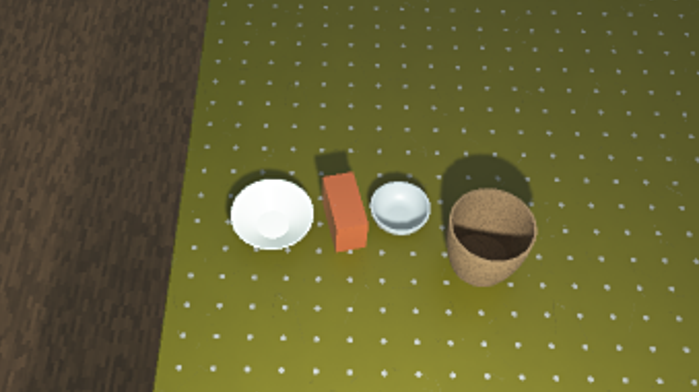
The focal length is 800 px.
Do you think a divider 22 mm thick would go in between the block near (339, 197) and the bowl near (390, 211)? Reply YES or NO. NO
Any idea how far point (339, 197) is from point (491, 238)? 216 mm
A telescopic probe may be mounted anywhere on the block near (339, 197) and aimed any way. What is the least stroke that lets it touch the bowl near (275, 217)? 19 mm
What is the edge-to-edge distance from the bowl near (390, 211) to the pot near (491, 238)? 35 mm
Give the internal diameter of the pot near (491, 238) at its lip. 101 mm
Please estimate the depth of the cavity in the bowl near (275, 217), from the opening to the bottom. 28 mm
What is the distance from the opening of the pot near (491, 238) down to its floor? 87 mm
